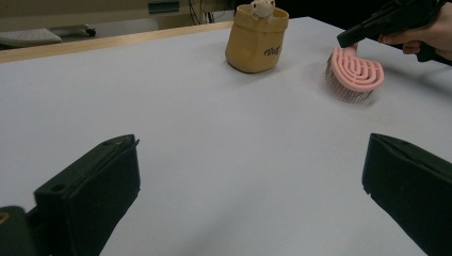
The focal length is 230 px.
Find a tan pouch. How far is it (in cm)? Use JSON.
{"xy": [256, 35], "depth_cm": 30.3}
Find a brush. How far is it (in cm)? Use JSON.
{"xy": [353, 73], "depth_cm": 30.7}
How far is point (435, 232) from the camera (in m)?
0.063
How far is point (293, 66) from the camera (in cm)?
37.8
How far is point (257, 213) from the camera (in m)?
0.167
